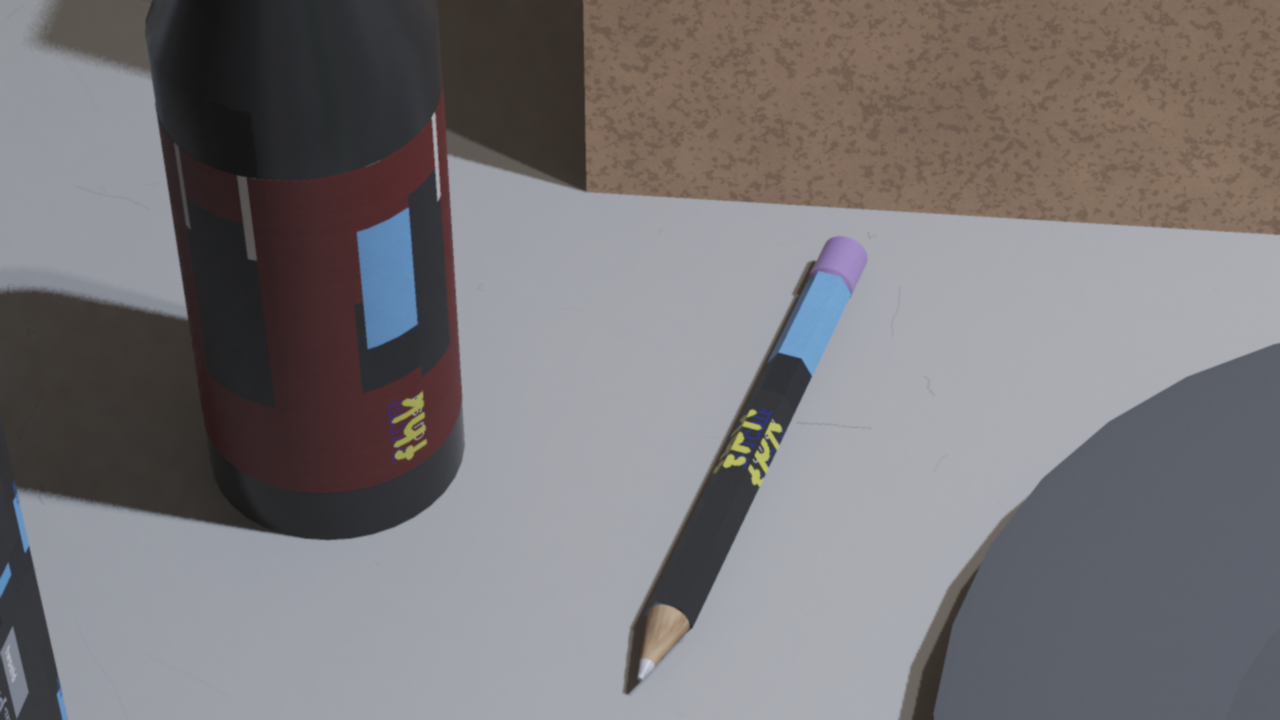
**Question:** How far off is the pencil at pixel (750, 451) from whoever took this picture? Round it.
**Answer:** 62 cm

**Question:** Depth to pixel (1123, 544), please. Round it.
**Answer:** 60 cm

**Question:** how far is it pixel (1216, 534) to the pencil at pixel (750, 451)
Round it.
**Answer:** 10 cm

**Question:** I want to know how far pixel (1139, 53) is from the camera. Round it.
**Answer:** 65 cm

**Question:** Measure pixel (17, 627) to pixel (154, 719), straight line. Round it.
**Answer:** 8 cm

